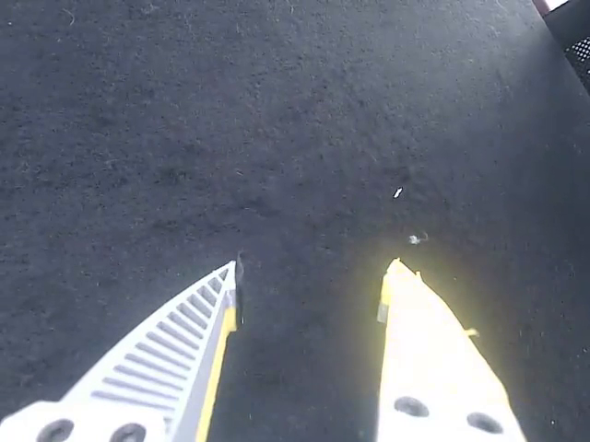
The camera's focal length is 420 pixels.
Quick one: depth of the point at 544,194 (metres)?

Approximately 0.296m

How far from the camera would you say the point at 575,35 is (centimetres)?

Approximately 37.1cm

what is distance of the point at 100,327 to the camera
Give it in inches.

Approximately 6.4in

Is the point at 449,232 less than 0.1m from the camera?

No

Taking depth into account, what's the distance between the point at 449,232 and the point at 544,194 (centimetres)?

Approximately 10.1cm

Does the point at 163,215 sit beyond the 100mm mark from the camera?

Yes

